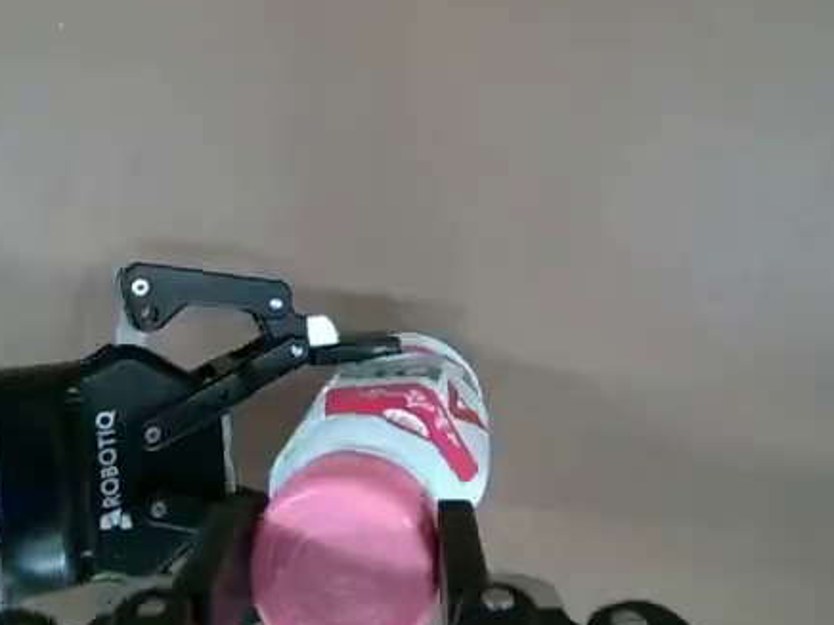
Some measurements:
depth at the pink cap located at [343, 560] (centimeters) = 14
